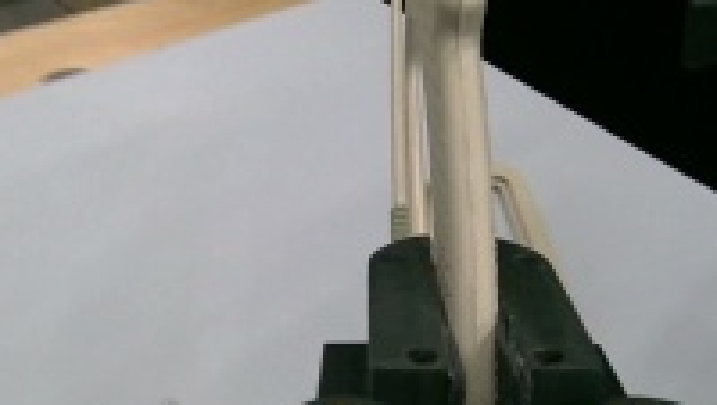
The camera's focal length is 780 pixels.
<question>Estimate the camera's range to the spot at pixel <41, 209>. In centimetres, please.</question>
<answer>Approximately 39.3 centimetres.</answer>
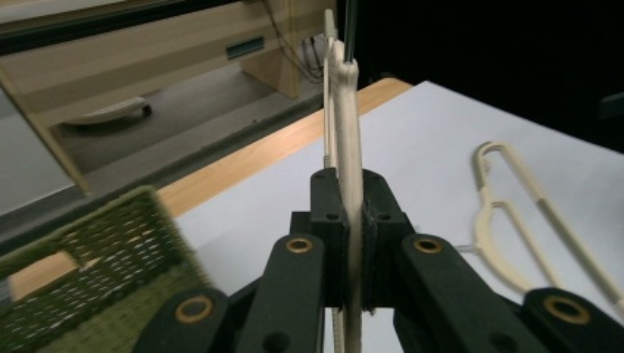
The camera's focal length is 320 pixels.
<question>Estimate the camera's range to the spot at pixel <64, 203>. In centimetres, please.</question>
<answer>Approximately 129.8 centimetres.</answer>
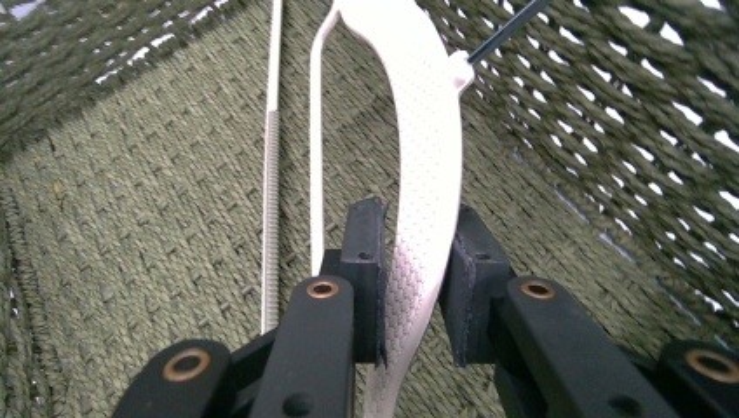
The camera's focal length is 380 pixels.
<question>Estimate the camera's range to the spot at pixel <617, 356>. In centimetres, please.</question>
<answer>Approximately 5.4 centimetres.</answer>
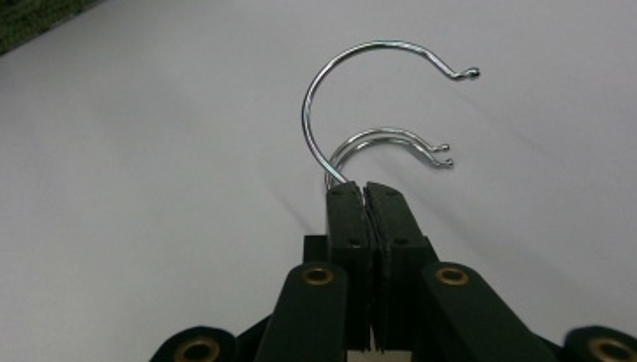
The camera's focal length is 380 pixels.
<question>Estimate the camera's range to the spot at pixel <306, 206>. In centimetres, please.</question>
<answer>Approximately 16.4 centimetres.</answer>
